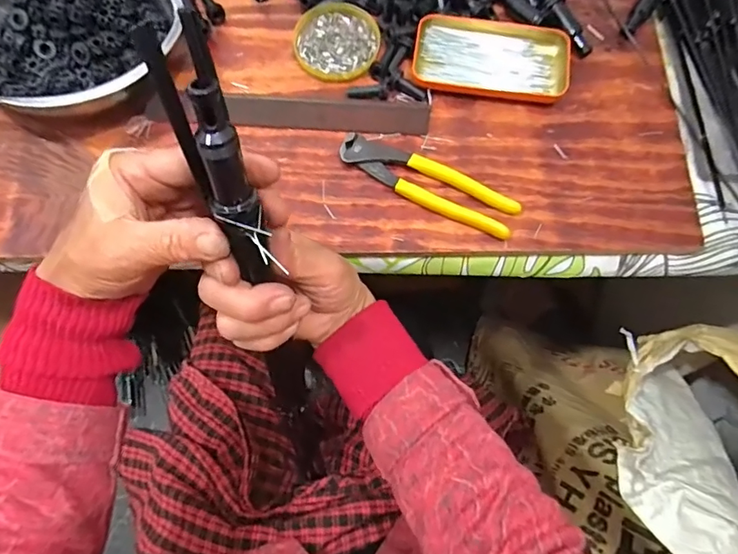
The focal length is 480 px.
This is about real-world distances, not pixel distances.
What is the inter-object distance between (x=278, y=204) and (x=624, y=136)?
37.0 centimetres

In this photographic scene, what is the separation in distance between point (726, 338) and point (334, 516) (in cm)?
44.2

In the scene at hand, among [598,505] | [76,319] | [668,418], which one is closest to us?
[76,319]

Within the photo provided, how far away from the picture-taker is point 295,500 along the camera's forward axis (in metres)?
0.486

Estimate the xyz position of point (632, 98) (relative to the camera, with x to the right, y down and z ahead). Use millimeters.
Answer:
(253, -172, 474)

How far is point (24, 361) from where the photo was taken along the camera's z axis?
0.870 feet

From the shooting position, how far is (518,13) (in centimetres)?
48.7

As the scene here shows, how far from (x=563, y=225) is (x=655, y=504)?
243 mm

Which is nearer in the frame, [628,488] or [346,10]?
[628,488]

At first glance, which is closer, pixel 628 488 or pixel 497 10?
pixel 628 488

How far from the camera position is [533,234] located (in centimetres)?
43.3

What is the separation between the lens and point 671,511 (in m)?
0.401

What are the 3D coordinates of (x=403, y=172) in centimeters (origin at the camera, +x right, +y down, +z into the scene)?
(3.1, -9.6, 44.2)

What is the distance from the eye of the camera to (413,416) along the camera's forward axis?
1.059 ft

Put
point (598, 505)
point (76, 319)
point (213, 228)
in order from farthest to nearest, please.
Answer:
point (598, 505) → point (76, 319) → point (213, 228)

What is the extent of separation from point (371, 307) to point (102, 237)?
7.23 inches

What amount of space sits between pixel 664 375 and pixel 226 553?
0.537 metres

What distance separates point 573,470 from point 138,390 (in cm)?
94.7

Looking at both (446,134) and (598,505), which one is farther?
(598,505)

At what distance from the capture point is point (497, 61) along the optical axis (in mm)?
483

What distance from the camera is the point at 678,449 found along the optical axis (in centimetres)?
51.0

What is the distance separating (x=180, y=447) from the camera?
516mm

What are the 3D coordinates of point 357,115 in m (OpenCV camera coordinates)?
(-0.012, -0.148, 0.443)
